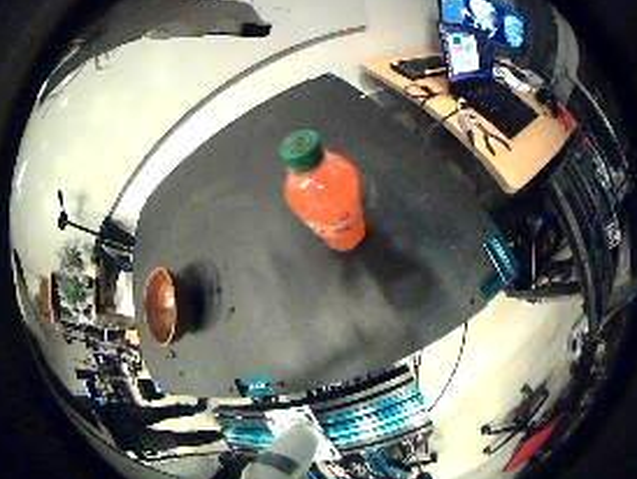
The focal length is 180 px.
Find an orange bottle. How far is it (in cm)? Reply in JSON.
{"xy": [321, 180], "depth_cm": 13.9}
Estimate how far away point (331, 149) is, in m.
0.412
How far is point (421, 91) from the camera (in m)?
0.427
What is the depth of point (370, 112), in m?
0.427
